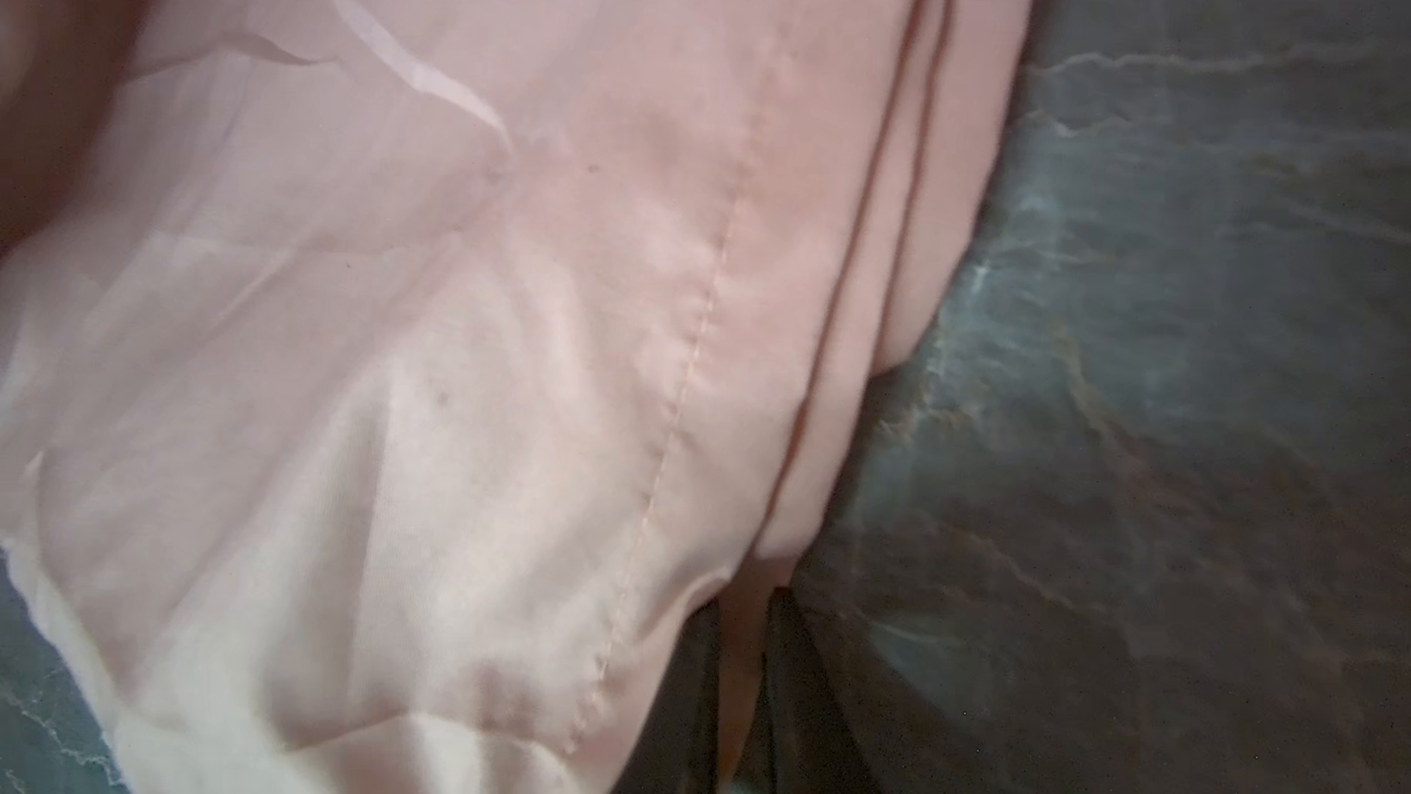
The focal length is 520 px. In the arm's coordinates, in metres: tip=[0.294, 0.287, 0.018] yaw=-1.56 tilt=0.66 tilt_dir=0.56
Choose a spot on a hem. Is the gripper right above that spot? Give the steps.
Hem: pixel (684, 375)
Where the gripper would land: (729, 626)
Gap right in the image ≈ -0.002 m
Gap up in the image ≈ 0.042 m
Image right, in the arm's axes = (cos(yaw), sin(yaw)) = (cos(-1.56), sin(-1.56)) = (0.011, -1.000)
Image up, in the arm's axes = (-sin(yaw), cos(yaw)) = (1.000, 0.011)
Move = gap right · image right + gap up · image up = -0.002 · (0.011, -1.000) + 0.042 · (1.000, 0.011) = (0.042, 0.002) m
Target = tip + move = (0.294, 0.287) + (0.042, 0.002) = (0.336, 0.289) m
Distance to move = √(0.042² + 0.002²) = 0.042 m
Lined up (within 0.02 m)? 0.042 ≥ 0.02, so no
